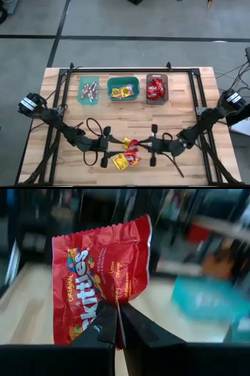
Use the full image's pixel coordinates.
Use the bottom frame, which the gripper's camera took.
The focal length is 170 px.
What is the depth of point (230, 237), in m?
2.820
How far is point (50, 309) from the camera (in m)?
0.389
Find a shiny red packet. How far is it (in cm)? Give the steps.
Position in the image: (100, 272)
Edge pixels: (52, 280), (148, 278)
Span in pixels = √((148 - 52)² + (280 - 278)²) = 96 px
Actual span ≈ 6.7 cm
Depth = focal length × actual span / span in pixels = 170 × 6.7 / 96 = 11.9 cm
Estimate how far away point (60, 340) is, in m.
0.111
